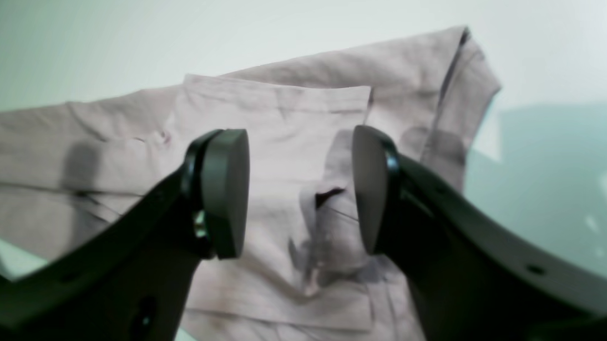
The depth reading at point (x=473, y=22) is 186 millimetres.
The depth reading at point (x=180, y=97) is 264 millimetres.
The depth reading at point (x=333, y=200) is 201 millimetres.
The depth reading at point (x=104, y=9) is 344 millimetres.
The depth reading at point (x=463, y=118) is 182 millimetres.
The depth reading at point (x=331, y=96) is 211 millimetres.
